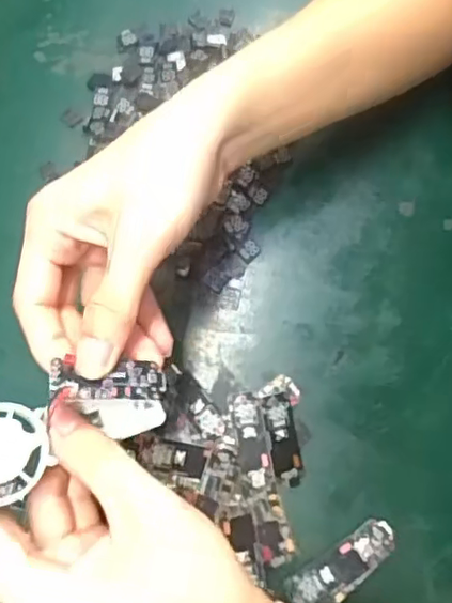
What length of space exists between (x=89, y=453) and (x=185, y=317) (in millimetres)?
135

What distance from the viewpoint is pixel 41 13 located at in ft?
1.44

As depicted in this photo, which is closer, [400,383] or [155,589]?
[155,589]

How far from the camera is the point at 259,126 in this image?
30.4 cm

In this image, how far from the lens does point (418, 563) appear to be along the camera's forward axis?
0.38 meters

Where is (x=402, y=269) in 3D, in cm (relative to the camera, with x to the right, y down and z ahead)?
(11.1, -2.2, 40.5)

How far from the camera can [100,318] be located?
0.27m

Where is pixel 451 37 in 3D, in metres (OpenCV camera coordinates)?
(0.132, -0.154, 0.355)

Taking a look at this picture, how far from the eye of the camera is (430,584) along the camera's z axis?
0.38 meters

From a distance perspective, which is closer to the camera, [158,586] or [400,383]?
[158,586]

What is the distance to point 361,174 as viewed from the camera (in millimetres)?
416

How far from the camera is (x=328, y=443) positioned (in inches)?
15.37

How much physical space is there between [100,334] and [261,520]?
0.17 metres

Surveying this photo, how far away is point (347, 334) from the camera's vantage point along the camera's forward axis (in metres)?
0.40

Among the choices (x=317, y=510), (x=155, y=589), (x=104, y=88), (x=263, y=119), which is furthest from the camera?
(x=104, y=88)

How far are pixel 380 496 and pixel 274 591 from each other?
0.256 ft

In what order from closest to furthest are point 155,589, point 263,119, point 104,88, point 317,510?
1. point 155,589
2. point 263,119
3. point 317,510
4. point 104,88

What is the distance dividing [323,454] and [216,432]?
64mm

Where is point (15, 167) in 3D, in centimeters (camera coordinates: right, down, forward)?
(-14.1, -9.1, 41.3)

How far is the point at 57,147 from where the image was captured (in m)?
0.42

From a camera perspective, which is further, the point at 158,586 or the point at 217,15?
the point at 217,15

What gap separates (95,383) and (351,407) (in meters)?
0.17

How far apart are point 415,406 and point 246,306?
115mm
